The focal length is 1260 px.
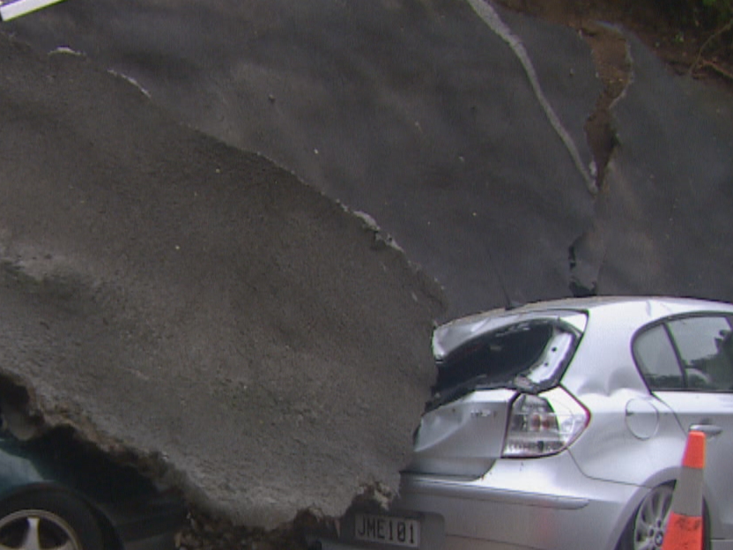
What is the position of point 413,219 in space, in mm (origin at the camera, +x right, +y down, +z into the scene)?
(307, -363, 8379)

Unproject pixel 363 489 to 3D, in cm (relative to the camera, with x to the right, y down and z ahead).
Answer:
(-2, 94, 553)

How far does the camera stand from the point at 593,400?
5.73 meters

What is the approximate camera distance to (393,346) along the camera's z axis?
20.3 ft

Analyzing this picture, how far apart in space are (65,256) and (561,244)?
170 inches

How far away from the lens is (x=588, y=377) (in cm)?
580

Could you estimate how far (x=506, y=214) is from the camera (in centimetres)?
883

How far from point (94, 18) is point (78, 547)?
3.86 m

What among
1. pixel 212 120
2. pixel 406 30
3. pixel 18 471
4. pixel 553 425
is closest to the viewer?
pixel 18 471

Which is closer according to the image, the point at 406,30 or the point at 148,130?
the point at 148,130

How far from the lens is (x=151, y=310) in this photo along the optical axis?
222 inches

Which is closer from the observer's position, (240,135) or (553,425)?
(553,425)

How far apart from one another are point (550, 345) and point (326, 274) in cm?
115

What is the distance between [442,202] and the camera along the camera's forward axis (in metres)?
8.61

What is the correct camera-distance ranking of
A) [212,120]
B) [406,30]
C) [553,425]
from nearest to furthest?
[553,425]
[212,120]
[406,30]

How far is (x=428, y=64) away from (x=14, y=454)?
512 centimetres

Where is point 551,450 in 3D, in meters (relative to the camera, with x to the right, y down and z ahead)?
(0.81, 0.77, 5.60)

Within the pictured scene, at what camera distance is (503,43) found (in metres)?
9.48

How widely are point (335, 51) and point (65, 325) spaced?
392cm

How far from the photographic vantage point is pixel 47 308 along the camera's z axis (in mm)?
5327

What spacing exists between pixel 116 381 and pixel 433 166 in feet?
12.9

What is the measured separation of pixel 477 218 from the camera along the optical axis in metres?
8.70

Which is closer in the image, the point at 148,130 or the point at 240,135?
the point at 148,130
